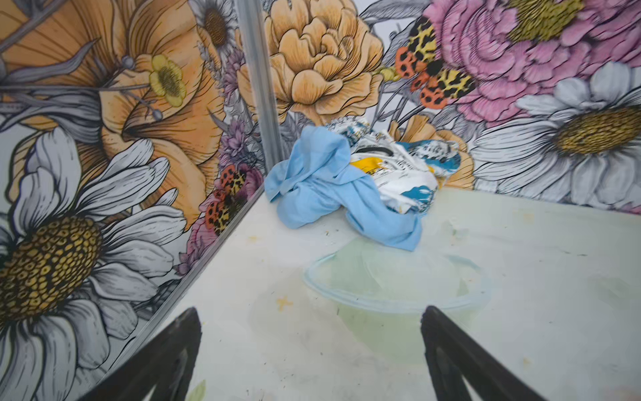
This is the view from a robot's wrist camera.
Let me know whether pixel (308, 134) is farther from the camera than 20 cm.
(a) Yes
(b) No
a
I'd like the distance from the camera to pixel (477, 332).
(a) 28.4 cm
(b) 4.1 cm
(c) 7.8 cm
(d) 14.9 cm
a
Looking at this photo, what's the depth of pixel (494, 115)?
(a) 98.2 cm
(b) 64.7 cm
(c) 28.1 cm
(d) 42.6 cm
d
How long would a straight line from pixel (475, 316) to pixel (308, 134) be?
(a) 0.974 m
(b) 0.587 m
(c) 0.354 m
c
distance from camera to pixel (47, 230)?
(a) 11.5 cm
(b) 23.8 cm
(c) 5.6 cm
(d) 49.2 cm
b
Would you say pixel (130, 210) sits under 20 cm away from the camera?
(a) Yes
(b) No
b
